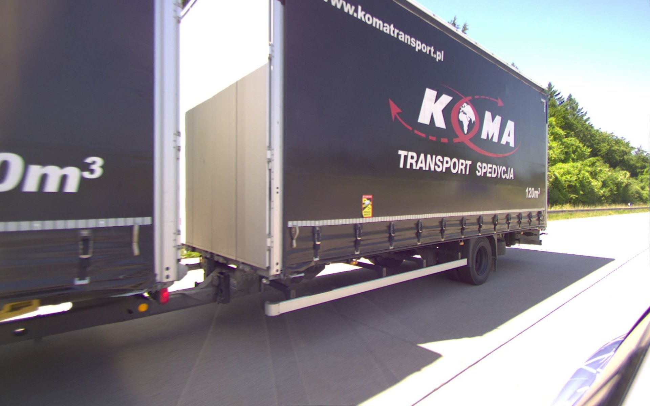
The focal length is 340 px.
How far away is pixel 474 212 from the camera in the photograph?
5.50m

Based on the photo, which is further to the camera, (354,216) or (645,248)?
(645,248)

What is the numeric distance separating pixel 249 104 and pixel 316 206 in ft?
3.70

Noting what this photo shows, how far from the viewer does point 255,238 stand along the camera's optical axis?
4219 millimetres

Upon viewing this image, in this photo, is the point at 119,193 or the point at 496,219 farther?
the point at 119,193

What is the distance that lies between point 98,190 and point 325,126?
10.3 m

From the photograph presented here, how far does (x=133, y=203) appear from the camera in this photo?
10.5m

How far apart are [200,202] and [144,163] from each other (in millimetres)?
8492

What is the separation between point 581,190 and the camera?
4124 centimetres

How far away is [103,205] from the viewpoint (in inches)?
397

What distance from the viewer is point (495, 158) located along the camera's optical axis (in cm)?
596

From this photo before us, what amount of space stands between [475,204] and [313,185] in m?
3.54

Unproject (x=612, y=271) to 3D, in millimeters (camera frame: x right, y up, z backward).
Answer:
(5990, -1431, -6888)

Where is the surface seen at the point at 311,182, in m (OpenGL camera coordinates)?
(-0.09, 0.16, -3.33)

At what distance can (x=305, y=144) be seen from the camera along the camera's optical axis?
3399 millimetres

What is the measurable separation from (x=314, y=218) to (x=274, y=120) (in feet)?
4.16

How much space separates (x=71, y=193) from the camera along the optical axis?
475 inches

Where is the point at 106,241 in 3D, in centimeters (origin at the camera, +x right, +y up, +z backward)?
(-510, -97, -802)

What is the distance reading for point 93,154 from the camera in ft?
34.9

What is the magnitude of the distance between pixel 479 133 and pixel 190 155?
4485mm

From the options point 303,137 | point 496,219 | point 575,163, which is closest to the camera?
point 303,137

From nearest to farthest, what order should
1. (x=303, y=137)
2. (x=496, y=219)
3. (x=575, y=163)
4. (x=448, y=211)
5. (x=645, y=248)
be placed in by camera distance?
1. (x=303, y=137)
2. (x=448, y=211)
3. (x=496, y=219)
4. (x=645, y=248)
5. (x=575, y=163)
